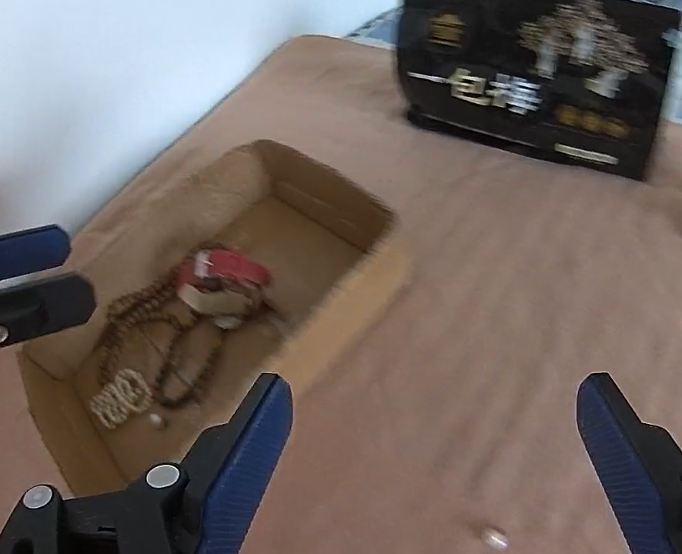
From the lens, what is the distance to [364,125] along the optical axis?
1.463 ft

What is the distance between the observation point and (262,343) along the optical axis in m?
0.317

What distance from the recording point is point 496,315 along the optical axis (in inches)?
11.56

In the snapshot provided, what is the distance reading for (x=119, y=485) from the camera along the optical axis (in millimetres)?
268

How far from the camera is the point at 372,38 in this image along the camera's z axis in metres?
0.604

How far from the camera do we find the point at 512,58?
0.327m

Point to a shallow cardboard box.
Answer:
(367,275)

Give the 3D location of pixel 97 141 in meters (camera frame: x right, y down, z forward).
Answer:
(-0.269, -0.138, 0.451)

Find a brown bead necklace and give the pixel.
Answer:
[167,336]

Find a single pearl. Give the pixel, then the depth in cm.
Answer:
[494, 538], 21.2 cm

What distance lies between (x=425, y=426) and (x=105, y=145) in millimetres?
429

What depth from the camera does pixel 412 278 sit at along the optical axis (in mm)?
326

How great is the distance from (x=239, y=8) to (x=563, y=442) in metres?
0.555

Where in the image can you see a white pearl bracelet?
(121, 402)

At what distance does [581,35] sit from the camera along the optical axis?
0.924 feet

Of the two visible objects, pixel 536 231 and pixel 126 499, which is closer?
pixel 126 499

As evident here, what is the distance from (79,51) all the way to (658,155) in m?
0.562

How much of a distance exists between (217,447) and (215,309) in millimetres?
242

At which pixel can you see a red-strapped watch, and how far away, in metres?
[229, 275], 0.292 metres

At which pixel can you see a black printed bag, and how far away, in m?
[536,82], 0.327 m

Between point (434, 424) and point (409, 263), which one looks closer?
point (434, 424)

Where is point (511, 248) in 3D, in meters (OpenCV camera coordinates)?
(0.121, -0.020, 0.322)

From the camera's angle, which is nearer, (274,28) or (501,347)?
(501,347)
